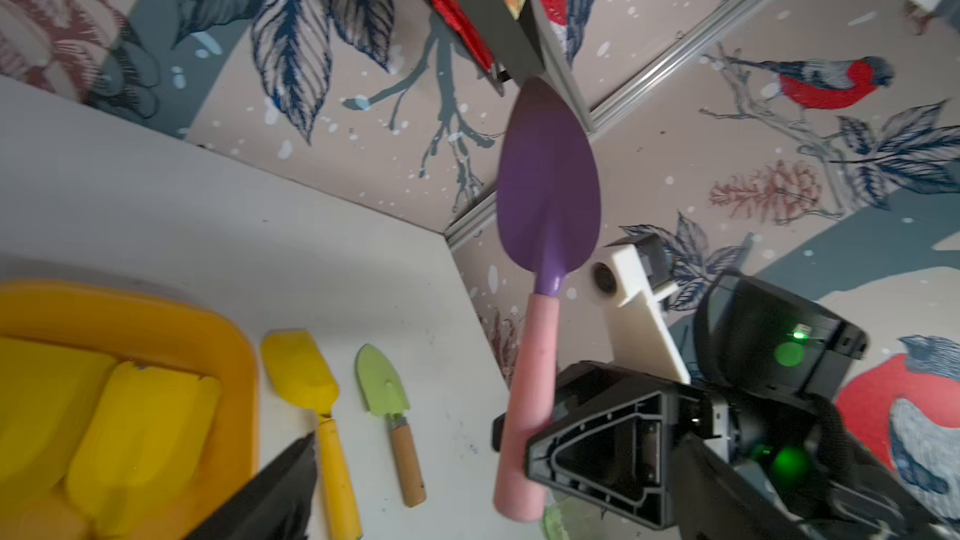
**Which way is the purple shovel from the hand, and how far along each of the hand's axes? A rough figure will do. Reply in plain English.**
Should be 2 cm right, 3 cm up and 11 cm forward.

